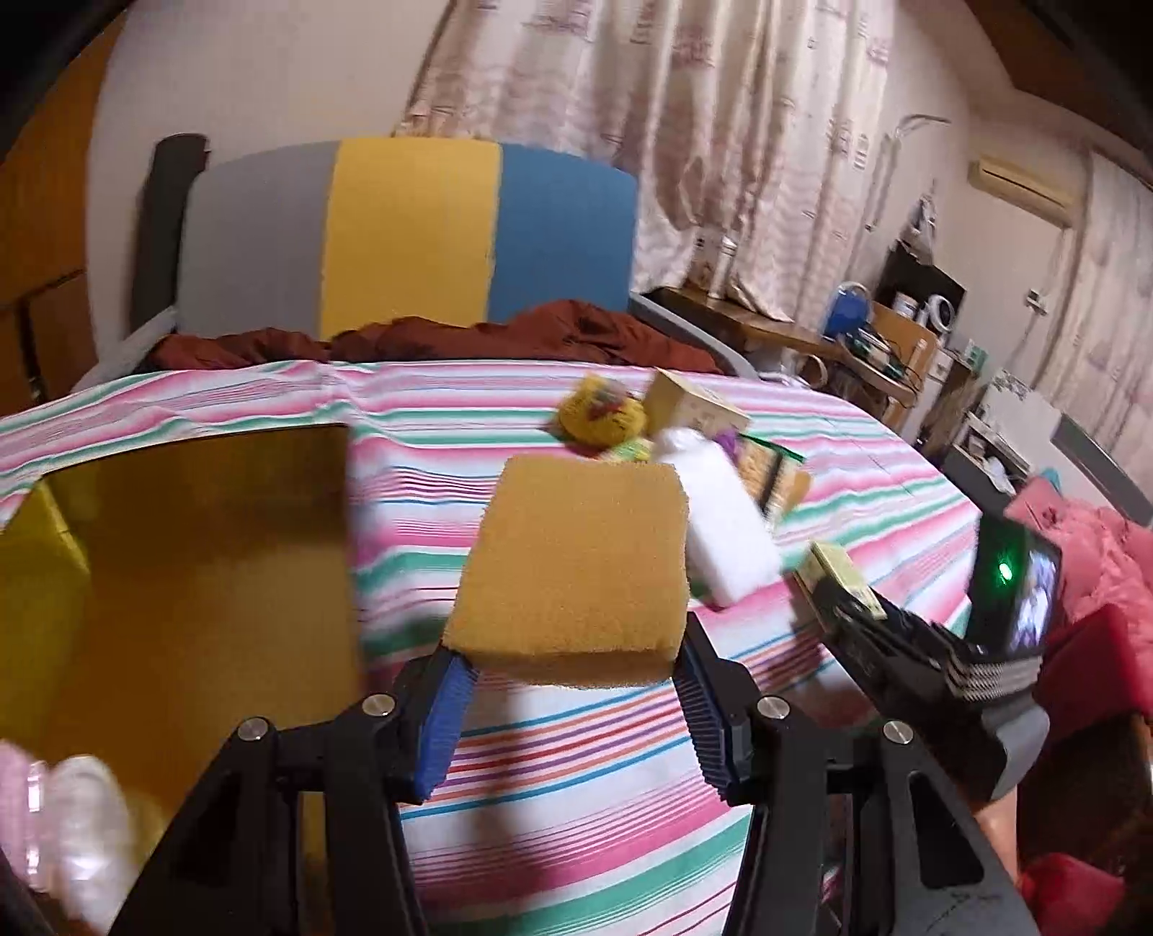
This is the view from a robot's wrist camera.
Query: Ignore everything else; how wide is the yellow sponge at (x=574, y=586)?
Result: 0.055 m
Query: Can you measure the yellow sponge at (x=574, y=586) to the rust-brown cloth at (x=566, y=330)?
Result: 0.621 m
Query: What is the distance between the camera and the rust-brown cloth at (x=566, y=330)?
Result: 0.654 m
